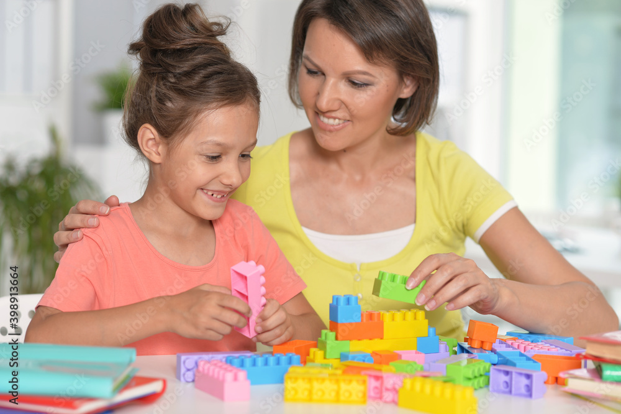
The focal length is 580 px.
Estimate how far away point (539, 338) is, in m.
1.182
